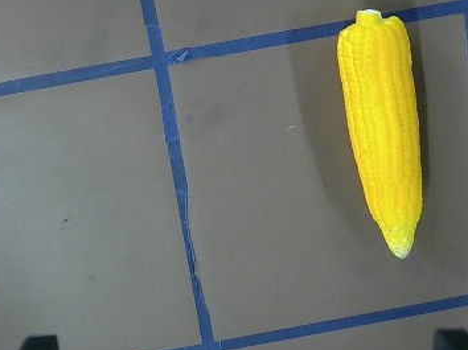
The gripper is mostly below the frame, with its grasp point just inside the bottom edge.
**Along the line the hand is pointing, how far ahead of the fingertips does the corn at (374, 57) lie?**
Approximately 273 millimetres.

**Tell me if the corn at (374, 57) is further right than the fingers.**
Yep

